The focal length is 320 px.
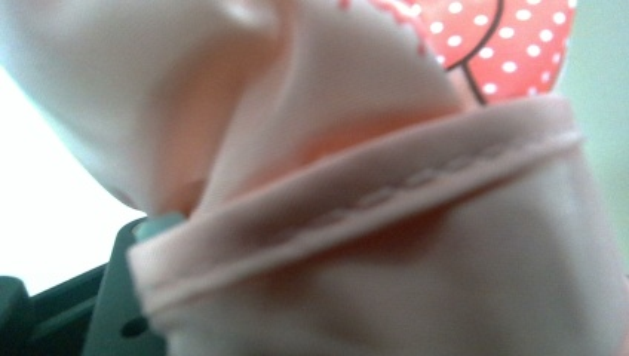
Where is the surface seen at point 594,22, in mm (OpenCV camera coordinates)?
(157, -87, 180)

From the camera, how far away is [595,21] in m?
0.180

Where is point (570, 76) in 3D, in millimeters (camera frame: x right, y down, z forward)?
(140, -56, 175)

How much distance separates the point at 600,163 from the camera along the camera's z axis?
16.5cm

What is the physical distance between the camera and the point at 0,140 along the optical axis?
191 mm

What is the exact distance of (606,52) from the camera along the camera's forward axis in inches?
6.92

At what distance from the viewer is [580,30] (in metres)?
0.179

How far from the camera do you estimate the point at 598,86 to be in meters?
0.172

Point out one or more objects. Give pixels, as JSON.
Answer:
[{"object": "glove", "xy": [386, 223]}]

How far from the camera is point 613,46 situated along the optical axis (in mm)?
176

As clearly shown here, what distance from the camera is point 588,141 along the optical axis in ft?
0.550
